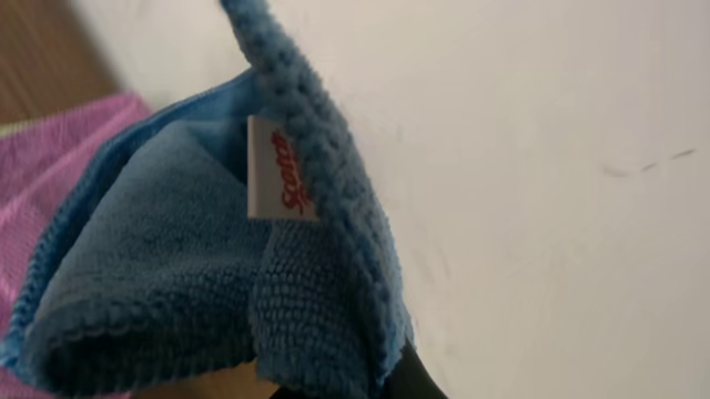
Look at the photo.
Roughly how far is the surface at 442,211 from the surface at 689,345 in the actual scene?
Somewhere around 184 mm.
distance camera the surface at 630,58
It's about 184 mm away.
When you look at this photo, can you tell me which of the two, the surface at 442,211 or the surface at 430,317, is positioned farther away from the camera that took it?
The surface at 430,317 is the more distant one.
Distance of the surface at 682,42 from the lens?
Around 176 mm.
